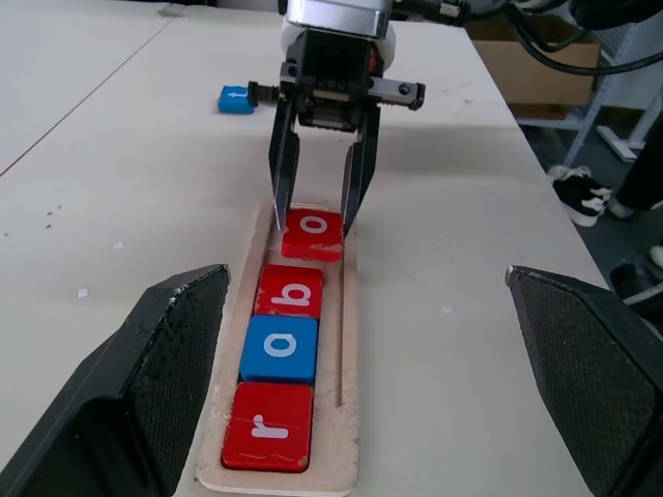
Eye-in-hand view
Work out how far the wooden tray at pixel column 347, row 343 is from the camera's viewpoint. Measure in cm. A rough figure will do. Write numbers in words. Nineteen centimetres.
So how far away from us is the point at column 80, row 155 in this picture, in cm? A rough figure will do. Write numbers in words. Twenty-nine centimetres.
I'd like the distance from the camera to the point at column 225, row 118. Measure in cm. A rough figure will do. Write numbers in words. Thirty-four centimetres.
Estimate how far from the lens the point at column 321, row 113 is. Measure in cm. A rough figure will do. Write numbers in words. Twenty-three centimetres.
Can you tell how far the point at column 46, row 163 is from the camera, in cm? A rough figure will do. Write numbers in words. Twenty-eight centimetres.
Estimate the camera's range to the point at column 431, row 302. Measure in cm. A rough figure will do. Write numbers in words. Twenty-one centimetres.
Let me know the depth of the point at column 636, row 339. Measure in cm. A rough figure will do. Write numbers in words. Six centimetres.
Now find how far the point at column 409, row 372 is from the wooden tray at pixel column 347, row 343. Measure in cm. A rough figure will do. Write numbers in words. Three centimetres.
